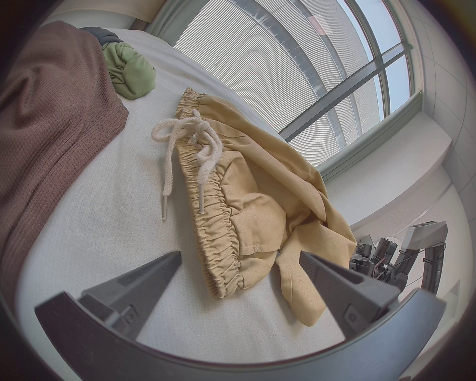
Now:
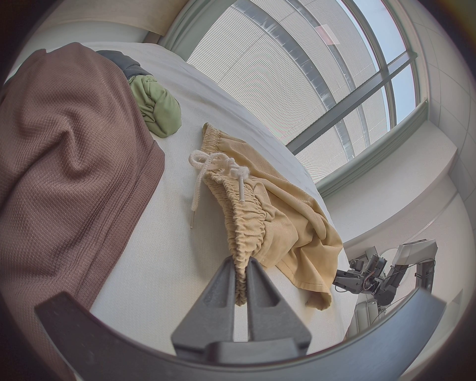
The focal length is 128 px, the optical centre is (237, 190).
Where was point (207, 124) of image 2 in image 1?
[185, 90]
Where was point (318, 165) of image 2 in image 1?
[310, 154]
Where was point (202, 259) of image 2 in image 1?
[159, 241]
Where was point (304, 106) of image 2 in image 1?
[295, 94]
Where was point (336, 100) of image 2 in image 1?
[328, 90]
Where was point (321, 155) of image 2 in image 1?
[312, 144]
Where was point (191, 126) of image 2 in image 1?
[168, 93]
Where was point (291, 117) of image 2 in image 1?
[282, 105]
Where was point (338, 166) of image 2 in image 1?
[330, 156]
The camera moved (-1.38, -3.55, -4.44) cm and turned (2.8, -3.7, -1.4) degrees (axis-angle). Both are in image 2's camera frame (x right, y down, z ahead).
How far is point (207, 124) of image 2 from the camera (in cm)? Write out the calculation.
In image 1: (185, 90)
Lens distortion: too large to triangulate
Depth by eye ≈ 24.6 cm
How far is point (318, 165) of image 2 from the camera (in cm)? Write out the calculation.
In image 1: (310, 154)
Lens distortion: too large to triangulate
Depth by eye ≈ 150.8 cm
